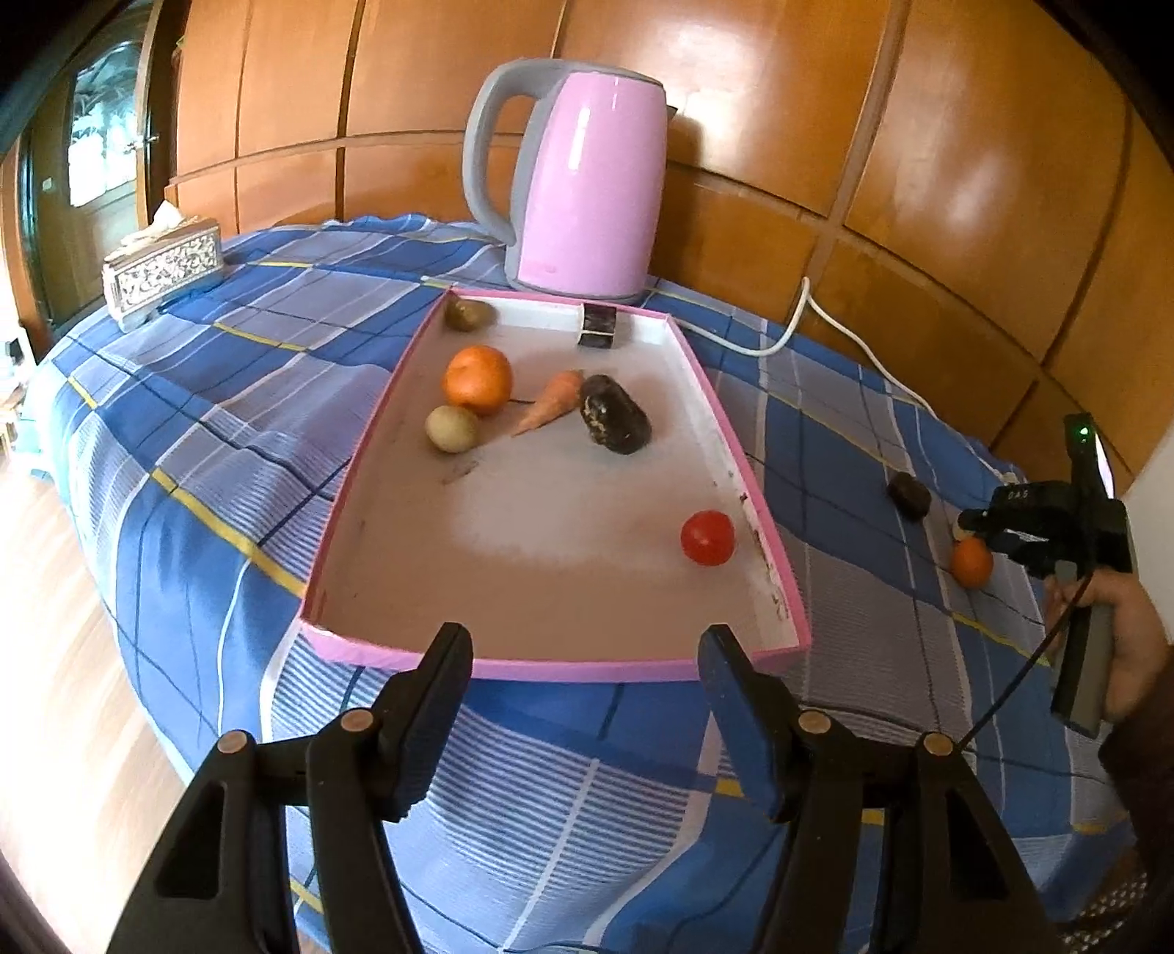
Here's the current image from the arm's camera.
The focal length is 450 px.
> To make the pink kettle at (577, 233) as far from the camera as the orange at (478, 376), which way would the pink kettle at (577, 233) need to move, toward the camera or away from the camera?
toward the camera
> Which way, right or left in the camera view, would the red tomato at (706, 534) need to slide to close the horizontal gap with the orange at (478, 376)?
left
